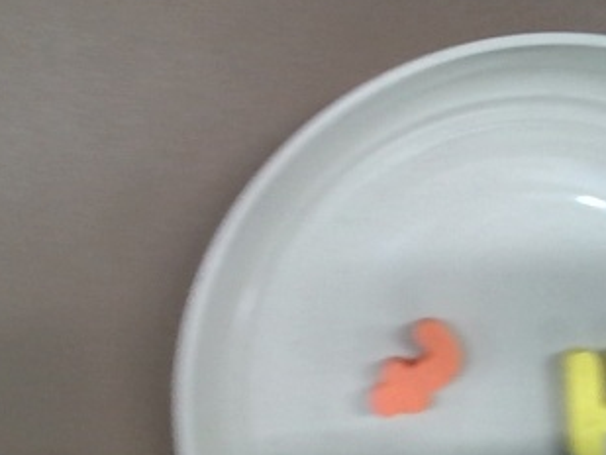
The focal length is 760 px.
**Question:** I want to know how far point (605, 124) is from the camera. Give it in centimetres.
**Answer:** 20.8 centimetres

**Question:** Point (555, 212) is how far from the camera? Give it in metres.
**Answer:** 0.216 metres

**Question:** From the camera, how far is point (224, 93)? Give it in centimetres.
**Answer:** 22.5 centimetres

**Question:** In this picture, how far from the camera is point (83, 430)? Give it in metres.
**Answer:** 0.234 metres

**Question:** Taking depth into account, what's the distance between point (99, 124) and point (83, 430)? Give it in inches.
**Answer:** 3.7 inches

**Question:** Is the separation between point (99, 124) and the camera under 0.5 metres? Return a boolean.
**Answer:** true

